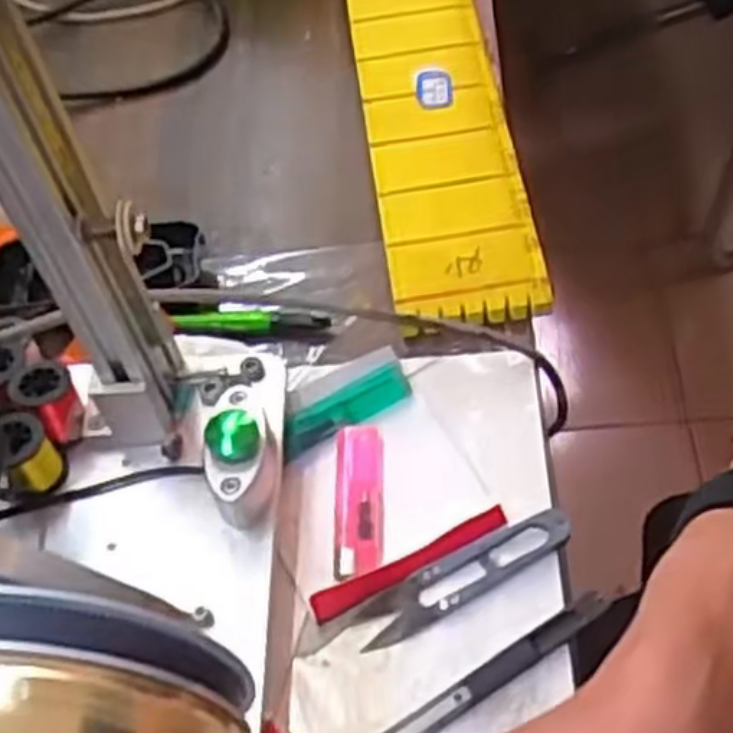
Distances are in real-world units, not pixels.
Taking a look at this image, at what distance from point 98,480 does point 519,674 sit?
0.212m

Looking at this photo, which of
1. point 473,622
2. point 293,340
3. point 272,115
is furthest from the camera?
point 272,115

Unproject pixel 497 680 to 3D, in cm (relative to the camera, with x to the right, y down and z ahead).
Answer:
(5.3, 12.8, 42.0)

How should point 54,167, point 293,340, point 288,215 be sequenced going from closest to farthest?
point 54,167 → point 293,340 → point 288,215

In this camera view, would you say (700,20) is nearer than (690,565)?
No

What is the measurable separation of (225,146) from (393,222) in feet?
0.573

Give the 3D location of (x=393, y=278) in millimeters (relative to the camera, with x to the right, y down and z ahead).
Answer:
(14, -45, 540)

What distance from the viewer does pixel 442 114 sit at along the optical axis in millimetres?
610

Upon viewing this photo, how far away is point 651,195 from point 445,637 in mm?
1106

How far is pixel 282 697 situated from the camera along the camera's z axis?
0.432m

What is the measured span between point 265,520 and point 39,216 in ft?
0.523

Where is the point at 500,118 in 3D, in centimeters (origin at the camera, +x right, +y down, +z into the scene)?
(7.7, -14.2, 60.0)

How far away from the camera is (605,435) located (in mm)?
1209

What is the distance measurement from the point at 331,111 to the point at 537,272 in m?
0.238

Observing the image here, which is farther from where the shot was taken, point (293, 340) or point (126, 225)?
point (293, 340)

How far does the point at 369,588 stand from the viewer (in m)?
0.450

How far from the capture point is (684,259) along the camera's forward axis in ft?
4.559

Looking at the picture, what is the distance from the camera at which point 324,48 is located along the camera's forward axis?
0.701m

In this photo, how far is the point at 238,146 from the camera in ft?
2.249

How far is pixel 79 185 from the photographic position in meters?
0.399

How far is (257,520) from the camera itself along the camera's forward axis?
0.460m

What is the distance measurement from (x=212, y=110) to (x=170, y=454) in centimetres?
28.1

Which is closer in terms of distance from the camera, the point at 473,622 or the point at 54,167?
the point at 54,167
